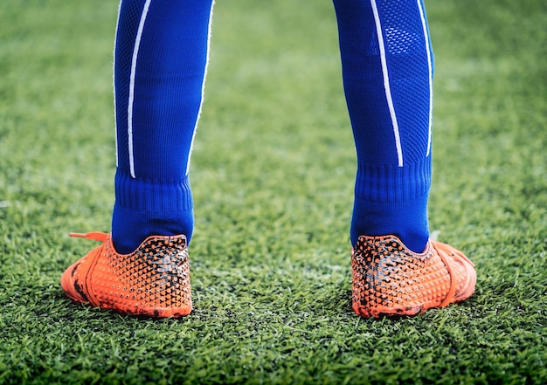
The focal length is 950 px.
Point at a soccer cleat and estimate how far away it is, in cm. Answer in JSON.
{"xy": [133, 278], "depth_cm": 91.9}
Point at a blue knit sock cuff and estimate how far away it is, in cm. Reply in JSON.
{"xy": [153, 194], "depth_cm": 90.7}
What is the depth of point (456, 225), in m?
1.22
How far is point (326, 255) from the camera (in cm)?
114.0
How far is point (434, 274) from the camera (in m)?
0.94
